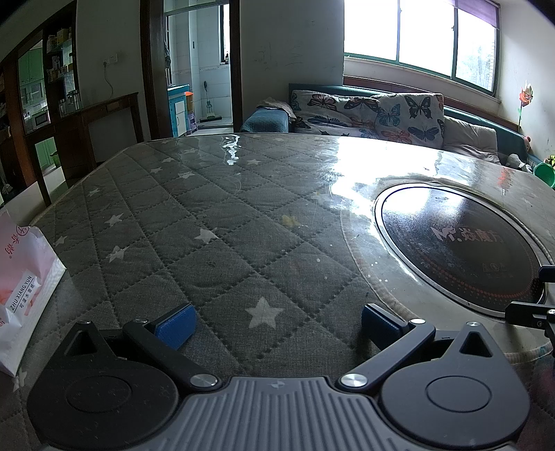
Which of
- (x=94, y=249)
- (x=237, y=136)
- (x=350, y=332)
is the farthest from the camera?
(x=237, y=136)

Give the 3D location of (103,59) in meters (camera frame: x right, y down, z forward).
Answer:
(-1.610, -1.692, 1.472)

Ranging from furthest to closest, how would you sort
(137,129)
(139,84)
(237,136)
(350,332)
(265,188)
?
1. (137,129)
2. (139,84)
3. (237,136)
4. (265,188)
5. (350,332)

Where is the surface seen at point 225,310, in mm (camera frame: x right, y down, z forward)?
(-36, 44, 167)

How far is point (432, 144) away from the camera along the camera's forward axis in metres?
1.554

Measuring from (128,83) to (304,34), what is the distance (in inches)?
60.54

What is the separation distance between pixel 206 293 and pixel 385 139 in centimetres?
177.1

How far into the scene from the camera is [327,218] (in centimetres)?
25.5

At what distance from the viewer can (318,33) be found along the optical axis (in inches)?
56.39

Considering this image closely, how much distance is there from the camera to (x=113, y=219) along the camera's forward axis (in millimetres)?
258

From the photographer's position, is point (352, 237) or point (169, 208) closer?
point (352, 237)

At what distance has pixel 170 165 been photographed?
1.258 ft

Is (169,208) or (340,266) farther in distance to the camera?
(169,208)

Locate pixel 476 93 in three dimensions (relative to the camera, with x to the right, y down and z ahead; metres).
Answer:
(2.188, -1.680, 1.867)

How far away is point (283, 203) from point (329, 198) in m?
0.055

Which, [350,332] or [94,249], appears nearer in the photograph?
[350,332]

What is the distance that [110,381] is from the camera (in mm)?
54

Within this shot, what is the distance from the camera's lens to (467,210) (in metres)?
0.285

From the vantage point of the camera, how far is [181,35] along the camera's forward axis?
2.809 metres

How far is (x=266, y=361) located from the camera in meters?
0.138

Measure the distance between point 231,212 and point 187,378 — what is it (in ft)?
0.696

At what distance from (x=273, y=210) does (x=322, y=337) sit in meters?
0.152

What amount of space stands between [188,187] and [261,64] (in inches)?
72.18
